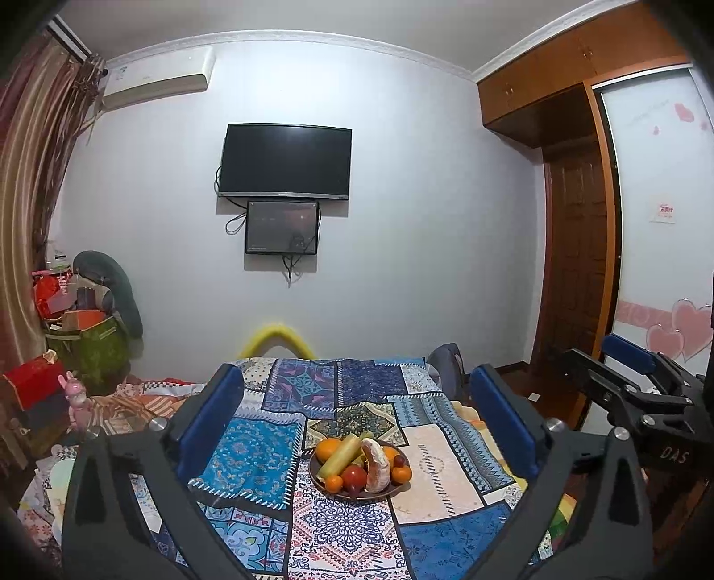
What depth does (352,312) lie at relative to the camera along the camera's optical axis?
164.8 centimetres

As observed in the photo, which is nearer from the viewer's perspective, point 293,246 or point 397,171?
point 293,246

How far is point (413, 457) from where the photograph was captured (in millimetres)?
498

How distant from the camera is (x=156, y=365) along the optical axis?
4.410ft

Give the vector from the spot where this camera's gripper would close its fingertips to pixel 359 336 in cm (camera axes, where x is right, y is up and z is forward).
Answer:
(0.5, -26.7, 155.1)

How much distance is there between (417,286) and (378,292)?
10.73 inches

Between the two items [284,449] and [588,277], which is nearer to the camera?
[284,449]

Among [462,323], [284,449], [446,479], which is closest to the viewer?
[446,479]

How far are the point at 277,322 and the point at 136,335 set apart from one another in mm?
921

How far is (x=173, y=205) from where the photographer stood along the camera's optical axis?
1.271 meters

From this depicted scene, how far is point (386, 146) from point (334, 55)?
2.567 feet

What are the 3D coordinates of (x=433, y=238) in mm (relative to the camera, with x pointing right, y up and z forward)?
(486, 323, 1723)

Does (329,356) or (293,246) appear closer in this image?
(293,246)

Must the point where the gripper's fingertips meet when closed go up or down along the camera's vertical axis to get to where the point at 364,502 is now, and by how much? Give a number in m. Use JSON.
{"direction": "down", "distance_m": 0.341}

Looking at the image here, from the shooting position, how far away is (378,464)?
0.403m

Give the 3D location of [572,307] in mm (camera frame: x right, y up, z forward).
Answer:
(1691, -157, 1684)

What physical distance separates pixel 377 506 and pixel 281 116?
1787mm

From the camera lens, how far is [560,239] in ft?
5.850

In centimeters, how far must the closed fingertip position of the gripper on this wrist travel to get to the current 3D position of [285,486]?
43.8

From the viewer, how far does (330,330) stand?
1.627 meters

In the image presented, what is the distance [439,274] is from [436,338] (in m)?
0.451

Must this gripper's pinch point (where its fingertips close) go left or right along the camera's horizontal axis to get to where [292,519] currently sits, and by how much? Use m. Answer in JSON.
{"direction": "left", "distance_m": 0.108}

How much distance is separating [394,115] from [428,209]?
2.221ft

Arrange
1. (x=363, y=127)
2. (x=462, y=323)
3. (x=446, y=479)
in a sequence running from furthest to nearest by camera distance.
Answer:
(x=462, y=323)
(x=363, y=127)
(x=446, y=479)

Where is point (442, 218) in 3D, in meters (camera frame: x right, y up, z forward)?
(0.557, 0.456, 1.722)

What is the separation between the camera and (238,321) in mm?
1470

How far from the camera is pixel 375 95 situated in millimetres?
1483
